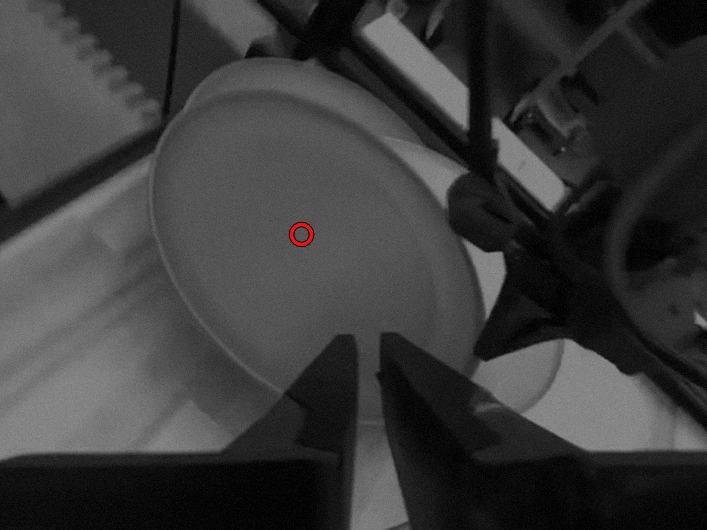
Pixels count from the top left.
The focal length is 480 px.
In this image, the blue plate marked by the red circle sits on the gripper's left.
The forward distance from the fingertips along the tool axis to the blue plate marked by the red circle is 9in.
